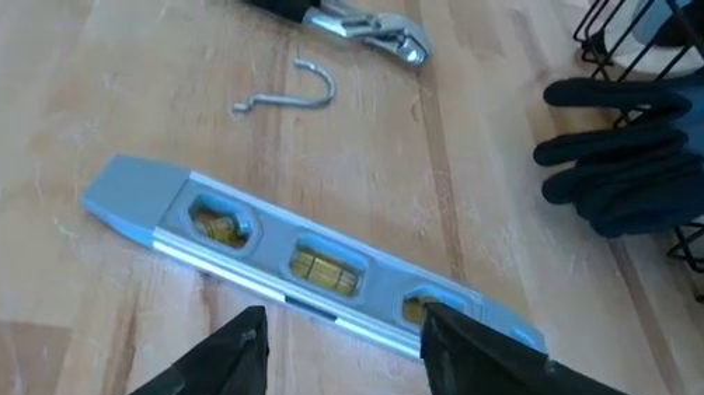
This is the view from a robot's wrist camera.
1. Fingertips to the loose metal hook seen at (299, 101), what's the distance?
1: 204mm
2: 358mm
1
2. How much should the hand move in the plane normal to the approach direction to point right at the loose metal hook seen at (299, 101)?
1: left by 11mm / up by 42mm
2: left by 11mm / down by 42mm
1
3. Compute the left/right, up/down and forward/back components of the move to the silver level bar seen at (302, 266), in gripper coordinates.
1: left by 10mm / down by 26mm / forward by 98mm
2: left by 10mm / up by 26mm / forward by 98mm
1
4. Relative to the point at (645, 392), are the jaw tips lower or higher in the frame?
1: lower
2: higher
2
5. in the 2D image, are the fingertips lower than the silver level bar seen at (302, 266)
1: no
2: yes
2
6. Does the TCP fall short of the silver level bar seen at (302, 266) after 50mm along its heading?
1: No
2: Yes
2
